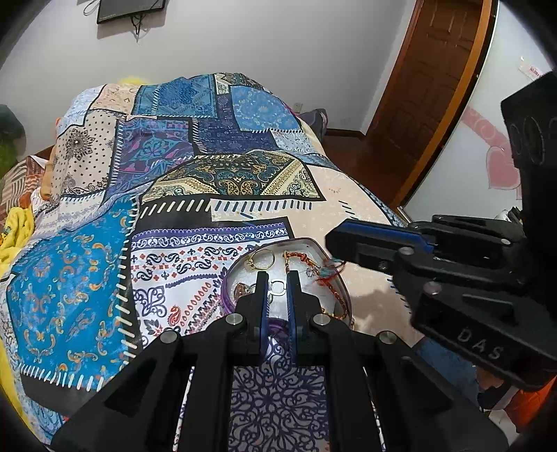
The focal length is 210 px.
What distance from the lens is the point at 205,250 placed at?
0.19m

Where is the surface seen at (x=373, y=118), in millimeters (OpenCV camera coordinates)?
(957, -1075, 1822)

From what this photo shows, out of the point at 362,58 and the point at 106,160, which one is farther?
the point at 362,58

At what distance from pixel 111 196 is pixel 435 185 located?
1306 mm

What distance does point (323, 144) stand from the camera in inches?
69.36

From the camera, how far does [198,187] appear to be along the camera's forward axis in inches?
8.80

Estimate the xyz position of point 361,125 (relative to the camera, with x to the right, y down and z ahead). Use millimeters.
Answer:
(875, -1052, 1992)

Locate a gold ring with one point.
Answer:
(261, 260)

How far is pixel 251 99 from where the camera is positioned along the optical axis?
587 mm

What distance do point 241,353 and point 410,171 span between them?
6.373 feet

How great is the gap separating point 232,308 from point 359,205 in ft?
0.80

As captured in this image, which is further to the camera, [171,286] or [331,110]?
[331,110]

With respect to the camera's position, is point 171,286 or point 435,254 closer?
point 435,254

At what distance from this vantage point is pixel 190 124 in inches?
18.54

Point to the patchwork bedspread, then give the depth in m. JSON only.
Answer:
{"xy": [104, 243], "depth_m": 0.171}

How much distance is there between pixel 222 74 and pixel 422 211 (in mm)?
1193

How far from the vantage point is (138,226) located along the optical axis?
0.578ft

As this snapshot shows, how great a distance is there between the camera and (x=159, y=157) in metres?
0.36

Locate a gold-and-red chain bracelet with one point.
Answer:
(335, 292)

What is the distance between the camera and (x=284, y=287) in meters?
0.17
